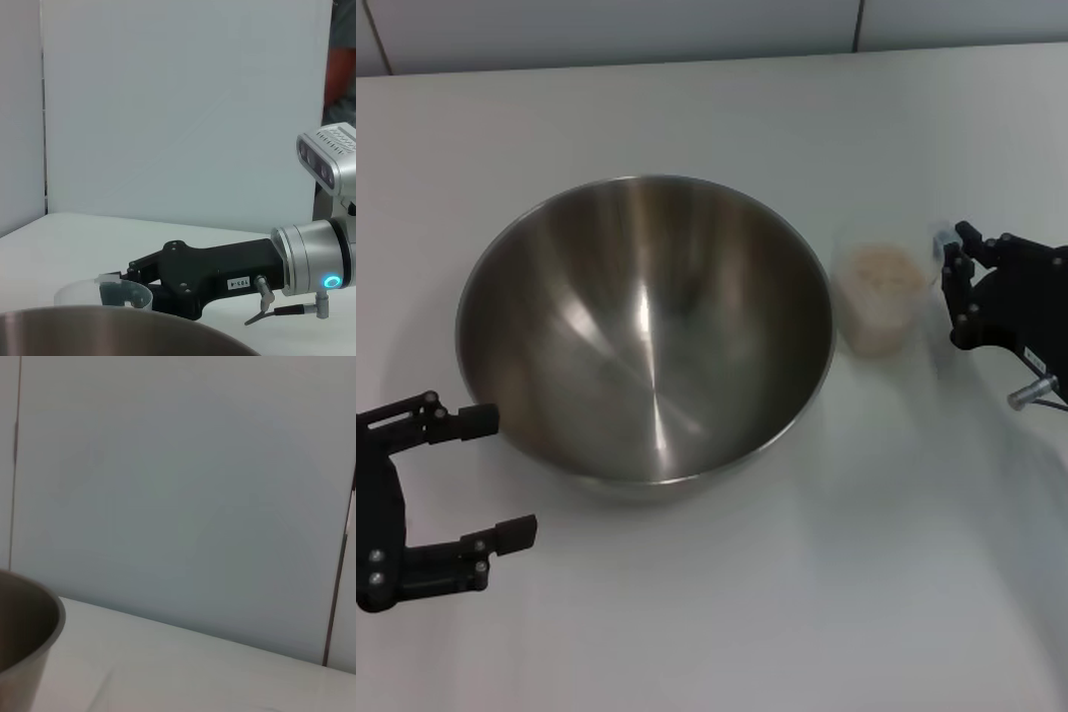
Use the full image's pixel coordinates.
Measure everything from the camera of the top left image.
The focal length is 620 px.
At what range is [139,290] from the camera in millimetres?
469

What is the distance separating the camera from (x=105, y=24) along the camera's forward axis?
0.856 metres

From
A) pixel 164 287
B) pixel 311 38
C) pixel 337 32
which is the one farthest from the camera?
pixel 337 32

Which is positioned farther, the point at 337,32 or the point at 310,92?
the point at 337,32

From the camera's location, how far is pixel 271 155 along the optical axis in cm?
84.0

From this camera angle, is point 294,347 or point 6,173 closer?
point 294,347

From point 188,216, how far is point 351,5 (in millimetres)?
815

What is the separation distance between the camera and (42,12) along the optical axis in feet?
2.864

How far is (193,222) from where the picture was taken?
2.902ft

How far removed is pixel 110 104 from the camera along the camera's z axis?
0.878 m

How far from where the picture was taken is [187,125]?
85.8 centimetres

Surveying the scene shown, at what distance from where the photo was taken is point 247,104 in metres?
0.833

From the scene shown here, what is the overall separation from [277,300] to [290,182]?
250 millimetres

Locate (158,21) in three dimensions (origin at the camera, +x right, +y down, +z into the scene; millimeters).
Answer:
(-26, -209, 839)

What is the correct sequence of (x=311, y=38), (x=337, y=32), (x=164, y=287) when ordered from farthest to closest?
(x=337, y=32) > (x=311, y=38) > (x=164, y=287)

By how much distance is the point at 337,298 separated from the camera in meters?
0.634

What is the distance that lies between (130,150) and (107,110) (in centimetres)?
6.5

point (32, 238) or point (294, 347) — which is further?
point (32, 238)

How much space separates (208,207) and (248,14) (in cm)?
26.4

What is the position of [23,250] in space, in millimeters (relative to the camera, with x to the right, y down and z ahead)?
(-191, 89, 760)

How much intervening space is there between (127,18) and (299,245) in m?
0.488

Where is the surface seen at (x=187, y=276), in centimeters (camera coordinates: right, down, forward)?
(0.7, 7.6, 47.5)

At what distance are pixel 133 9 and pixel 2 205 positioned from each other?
12.43 inches
